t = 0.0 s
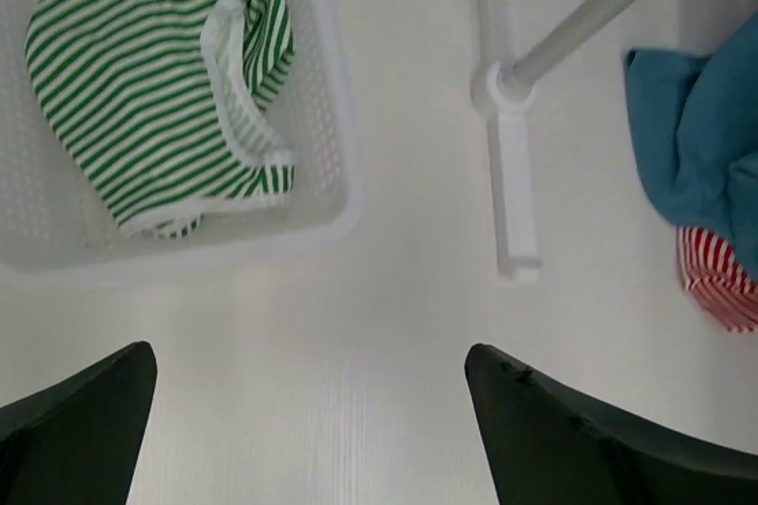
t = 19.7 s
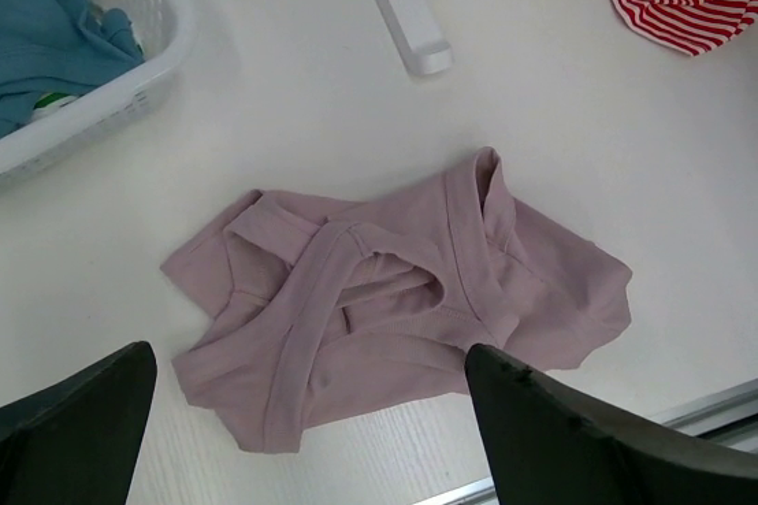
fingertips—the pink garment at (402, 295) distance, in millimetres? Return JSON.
{"estimate_mm": 223}
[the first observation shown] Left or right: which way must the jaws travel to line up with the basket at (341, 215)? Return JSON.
{"estimate": "right"}
